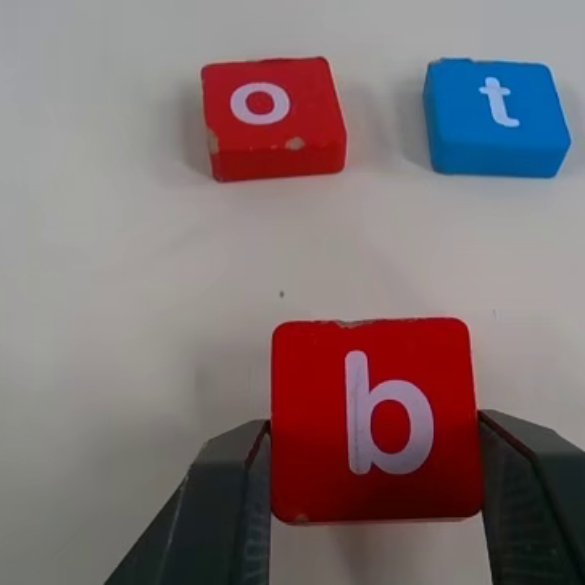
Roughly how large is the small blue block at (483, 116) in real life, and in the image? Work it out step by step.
Real size ~ 3.3 cm
Opposite edges: (426, 114), (565, 120)
Size in the image = sqrt((565 - 426)**2 + (120 - 114)**2) = 139 px
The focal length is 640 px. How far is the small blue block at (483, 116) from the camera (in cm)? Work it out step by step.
Distance from the camera = focal length * real size / size in the image = 640 * 3.3 / 139 = 15.2 cm
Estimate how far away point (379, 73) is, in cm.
17.2
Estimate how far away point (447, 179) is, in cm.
15.6
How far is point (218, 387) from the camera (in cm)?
13.0
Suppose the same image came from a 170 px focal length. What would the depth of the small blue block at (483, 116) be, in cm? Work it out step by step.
Distance from the camera = focal length * real size / size in the image = 170 * 3.3 / 139 = 4.0 cm
